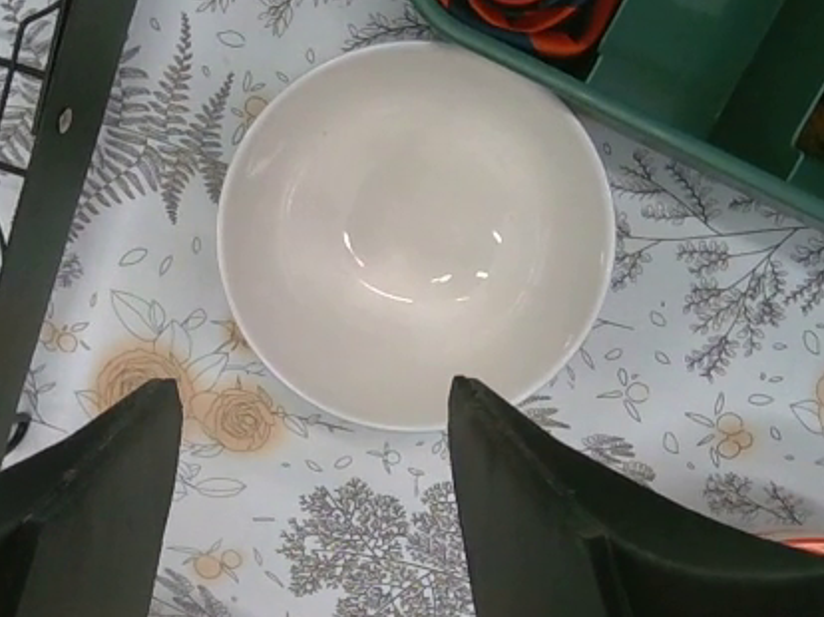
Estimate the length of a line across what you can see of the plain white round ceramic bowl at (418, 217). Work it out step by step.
Physical span: about 11.6 cm
Opposite edges: (230, 298), (602, 168)
Span in pixels = sqrt((602 - 230)^2 + (298 - 168)^2) = 394 px
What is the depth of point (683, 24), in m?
0.27
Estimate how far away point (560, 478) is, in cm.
9.2
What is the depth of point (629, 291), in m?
0.29
